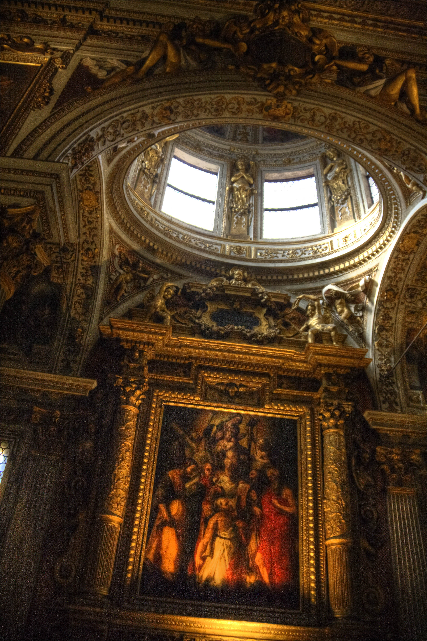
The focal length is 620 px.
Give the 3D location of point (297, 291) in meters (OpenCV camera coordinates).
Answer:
(1.86, -0.65, 13.81)

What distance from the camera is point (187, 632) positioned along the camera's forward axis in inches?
377

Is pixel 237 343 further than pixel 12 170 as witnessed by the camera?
Yes

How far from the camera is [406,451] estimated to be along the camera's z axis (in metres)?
11.6

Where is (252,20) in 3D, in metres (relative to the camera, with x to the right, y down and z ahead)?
(0.58, -4.49, 9.32)

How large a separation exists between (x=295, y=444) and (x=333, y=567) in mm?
2333

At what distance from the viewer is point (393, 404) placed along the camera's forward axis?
12.3 m

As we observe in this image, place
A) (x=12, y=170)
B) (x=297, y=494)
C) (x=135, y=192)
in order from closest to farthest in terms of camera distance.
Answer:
(x=12, y=170) → (x=297, y=494) → (x=135, y=192)

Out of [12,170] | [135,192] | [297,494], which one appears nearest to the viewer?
[12,170]

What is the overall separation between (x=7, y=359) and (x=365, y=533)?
284 inches

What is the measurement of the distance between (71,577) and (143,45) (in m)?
8.41

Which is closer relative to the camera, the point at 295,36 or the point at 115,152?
the point at 295,36

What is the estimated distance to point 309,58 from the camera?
9.62m

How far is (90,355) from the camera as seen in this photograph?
12203mm

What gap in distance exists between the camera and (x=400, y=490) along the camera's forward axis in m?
11.2

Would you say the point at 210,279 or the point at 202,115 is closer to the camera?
the point at 202,115

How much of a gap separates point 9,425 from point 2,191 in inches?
170

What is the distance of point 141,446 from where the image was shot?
37.3ft

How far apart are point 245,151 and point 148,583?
10849 mm

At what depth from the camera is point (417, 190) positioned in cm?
1156

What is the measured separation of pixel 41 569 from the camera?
988 centimetres

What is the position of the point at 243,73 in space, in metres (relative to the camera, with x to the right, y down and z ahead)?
(0.48, -3.90, 9.80)

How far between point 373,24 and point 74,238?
6.17 metres
